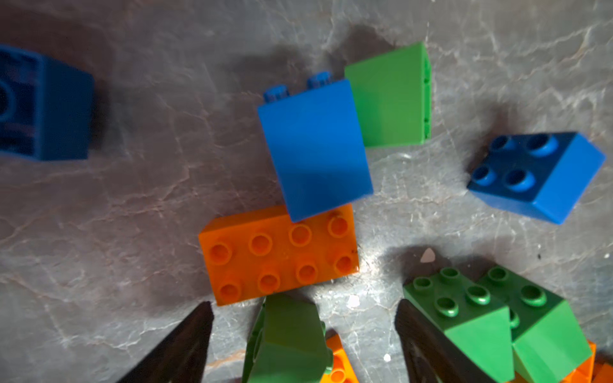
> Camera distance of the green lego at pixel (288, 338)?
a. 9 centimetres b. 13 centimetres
a
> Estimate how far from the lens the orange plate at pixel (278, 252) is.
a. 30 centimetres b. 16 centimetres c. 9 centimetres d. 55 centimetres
c
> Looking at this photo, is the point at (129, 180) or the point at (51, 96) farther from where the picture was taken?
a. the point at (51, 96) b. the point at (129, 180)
b
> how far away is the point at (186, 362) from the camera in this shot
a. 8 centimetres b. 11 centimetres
a
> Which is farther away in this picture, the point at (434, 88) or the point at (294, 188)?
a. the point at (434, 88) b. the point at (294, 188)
a
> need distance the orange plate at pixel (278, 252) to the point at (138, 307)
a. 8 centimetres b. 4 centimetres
a
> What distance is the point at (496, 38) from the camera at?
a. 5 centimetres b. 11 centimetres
b
